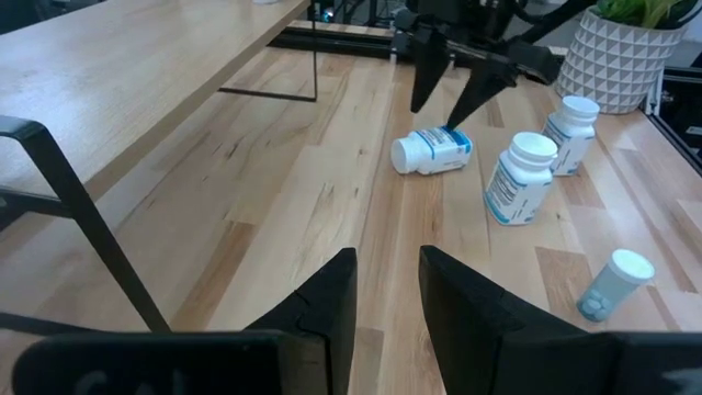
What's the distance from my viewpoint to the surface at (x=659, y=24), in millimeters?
492 millimeters

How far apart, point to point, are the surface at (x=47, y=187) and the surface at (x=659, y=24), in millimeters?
699 millimeters

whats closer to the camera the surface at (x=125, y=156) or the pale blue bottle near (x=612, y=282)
the surface at (x=125, y=156)

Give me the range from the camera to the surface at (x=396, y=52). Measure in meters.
0.679 meters

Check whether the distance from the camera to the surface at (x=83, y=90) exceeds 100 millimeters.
yes

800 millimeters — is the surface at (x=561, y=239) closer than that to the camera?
yes

